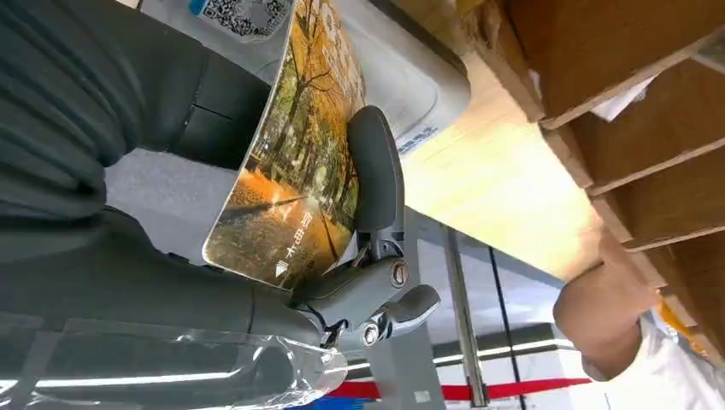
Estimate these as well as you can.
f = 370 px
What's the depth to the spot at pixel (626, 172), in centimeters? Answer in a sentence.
The spot at pixel (626, 172) lies at roughly 10.1 centimetres from the camera.

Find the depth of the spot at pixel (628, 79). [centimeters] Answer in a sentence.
From where the picture was taken, the spot at pixel (628, 79) is about 8.3 centimetres away.

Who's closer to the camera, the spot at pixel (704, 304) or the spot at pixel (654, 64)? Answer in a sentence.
In the depth comparison of the spot at pixel (704, 304) and the spot at pixel (654, 64), the closer one is the spot at pixel (654, 64).

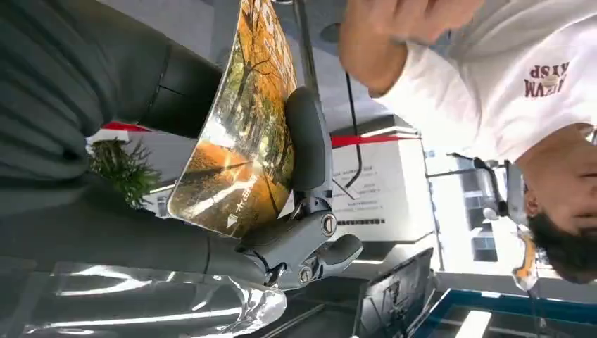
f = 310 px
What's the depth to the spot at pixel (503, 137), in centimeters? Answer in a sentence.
The spot at pixel (503, 137) lies at roughly 73.4 centimetres from the camera.

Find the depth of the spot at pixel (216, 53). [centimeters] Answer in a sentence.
From where the picture was taken, the spot at pixel (216, 53) is about 133.2 centimetres away.

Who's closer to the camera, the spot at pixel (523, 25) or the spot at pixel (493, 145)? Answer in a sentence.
In the depth comparison of the spot at pixel (523, 25) and the spot at pixel (493, 145), the closer one is the spot at pixel (523, 25).

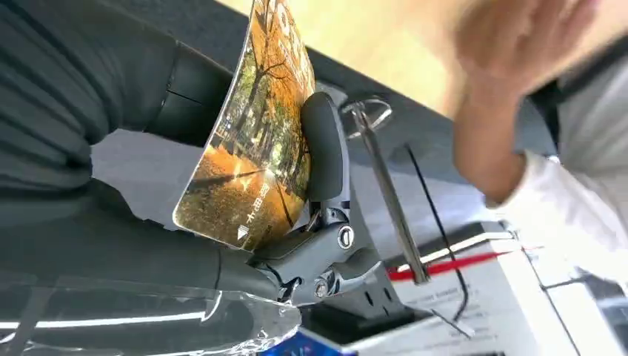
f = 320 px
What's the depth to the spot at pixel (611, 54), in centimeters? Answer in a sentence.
The spot at pixel (611, 54) lies at roughly 54.0 centimetres from the camera.

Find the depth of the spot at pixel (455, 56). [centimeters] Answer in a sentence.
From where the picture was taken, the spot at pixel (455, 56) is about 43.2 centimetres away.

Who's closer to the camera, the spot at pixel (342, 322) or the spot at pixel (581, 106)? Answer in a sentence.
In the depth comparison of the spot at pixel (342, 322) and the spot at pixel (581, 106), the closer one is the spot at pixel (581, 106).

